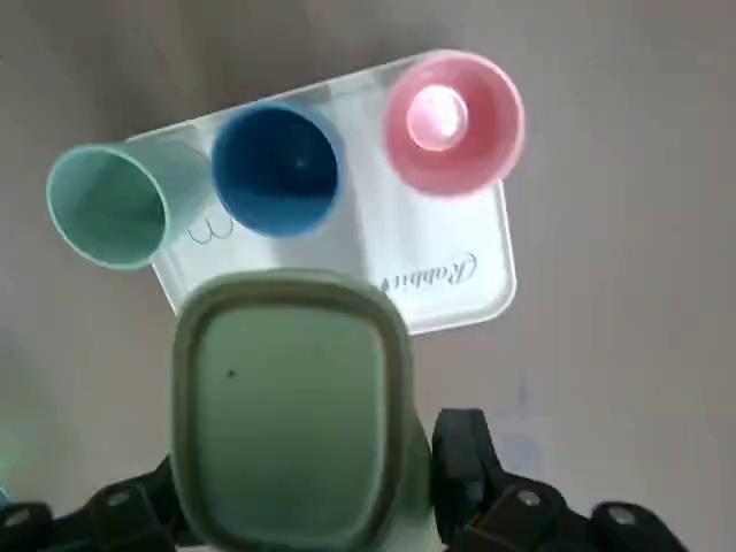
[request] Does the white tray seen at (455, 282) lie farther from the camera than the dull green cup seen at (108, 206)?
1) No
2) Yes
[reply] 2)
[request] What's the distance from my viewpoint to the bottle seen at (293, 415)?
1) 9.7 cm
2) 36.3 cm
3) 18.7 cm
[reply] 1)
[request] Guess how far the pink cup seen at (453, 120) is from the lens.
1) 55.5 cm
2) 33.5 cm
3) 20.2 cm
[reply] 2)
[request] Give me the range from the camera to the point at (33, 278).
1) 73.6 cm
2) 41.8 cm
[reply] 2)
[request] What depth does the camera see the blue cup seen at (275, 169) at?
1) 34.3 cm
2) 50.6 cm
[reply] 1)
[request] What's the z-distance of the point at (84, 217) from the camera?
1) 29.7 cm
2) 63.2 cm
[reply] 1)
